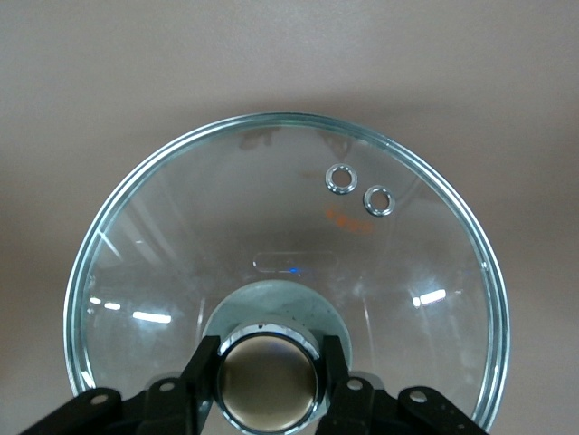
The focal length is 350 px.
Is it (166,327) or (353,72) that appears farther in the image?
(353,72)

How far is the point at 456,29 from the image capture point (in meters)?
0.24

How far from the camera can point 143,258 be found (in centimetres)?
22.0

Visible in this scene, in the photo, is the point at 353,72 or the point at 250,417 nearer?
the point at 250,417

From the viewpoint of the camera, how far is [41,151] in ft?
0.92

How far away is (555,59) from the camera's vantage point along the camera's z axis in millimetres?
245

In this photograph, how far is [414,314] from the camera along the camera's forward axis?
259mm

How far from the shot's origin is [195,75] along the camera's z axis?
0.26 m

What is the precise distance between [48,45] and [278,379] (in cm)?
27.6

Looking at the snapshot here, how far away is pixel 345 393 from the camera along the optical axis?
0.11 metres

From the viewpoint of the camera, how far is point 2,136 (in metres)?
0.28

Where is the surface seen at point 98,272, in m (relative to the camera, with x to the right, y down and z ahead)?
(-0.114, 0.030, 0.205)

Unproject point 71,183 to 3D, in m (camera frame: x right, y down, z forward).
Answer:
(-0.185, -0.032, 0.291)

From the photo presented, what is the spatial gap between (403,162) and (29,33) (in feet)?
0.89

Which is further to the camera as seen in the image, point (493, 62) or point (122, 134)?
point (122, 134)

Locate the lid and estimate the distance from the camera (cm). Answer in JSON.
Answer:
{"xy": [270, 217], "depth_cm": 27.1}

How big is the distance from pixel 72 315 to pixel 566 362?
44.3 centimetres

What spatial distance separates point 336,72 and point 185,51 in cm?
11.0
